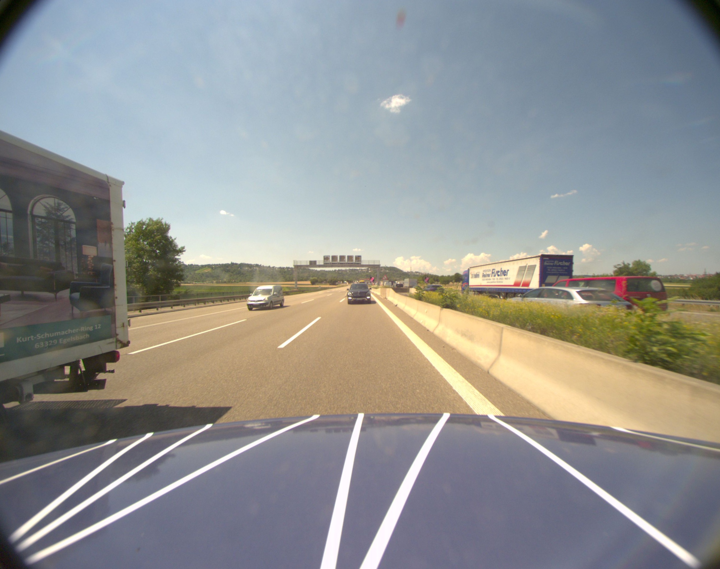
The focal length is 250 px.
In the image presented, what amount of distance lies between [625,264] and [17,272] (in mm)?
60072

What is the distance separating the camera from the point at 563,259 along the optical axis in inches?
751

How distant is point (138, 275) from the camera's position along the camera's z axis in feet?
11.7

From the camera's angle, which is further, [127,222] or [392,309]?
[392,309]

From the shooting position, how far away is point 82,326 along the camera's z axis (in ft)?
9.49

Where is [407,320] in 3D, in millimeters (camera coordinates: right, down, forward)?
(2022, 1470, 11213)

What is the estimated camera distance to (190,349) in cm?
714

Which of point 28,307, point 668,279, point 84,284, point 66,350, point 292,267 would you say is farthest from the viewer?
point 292,267

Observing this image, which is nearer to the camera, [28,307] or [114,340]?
[28,307]

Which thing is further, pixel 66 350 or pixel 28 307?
pixel 66 350

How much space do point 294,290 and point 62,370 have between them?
49.2 metres

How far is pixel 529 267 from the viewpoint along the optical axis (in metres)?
21.6

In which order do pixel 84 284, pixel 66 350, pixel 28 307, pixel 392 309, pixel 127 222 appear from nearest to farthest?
pixel 28 307, pixel 66 350, pixel 84 284, pixel 127 222, pixel 392 309

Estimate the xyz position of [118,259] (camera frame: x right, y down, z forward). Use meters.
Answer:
(-3.21, -0.37, 3.34)

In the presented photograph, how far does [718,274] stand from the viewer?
44996mm

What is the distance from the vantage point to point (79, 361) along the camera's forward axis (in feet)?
9.36

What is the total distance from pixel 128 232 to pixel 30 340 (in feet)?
5.39

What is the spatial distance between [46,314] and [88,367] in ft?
2.49

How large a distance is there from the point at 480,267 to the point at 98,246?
107 ft

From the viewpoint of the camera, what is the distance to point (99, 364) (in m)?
3.06

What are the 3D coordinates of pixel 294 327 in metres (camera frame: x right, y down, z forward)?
(-2.72, 1.64, 10.26)

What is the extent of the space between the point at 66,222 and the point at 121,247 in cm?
64

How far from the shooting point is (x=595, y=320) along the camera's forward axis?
13.9 feet
